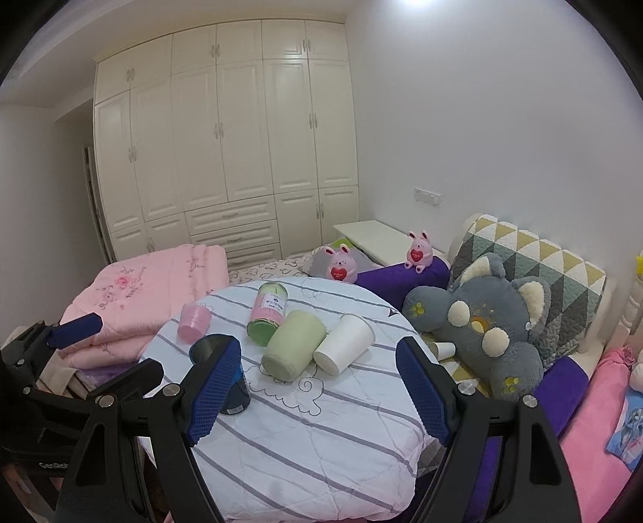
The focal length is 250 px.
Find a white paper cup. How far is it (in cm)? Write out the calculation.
Pixel: (347, 342)
Endpoints: (330, 331), (356, 357)
Span in pixels = √((356 - 330)² + (357 - 331)²) = 37 px
Actual span ≈ 5.8 cm
Depth = focal length · actual span / span in pixels = 250 · 5.8 / 37 = 39.2 cm
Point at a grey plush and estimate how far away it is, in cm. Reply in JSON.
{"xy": [514, 373], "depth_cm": 48.8}
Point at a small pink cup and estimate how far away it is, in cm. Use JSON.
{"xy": [195, 315], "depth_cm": 45.2}
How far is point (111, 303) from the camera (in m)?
0.843
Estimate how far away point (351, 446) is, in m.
0.256
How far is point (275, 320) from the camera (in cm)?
43.3
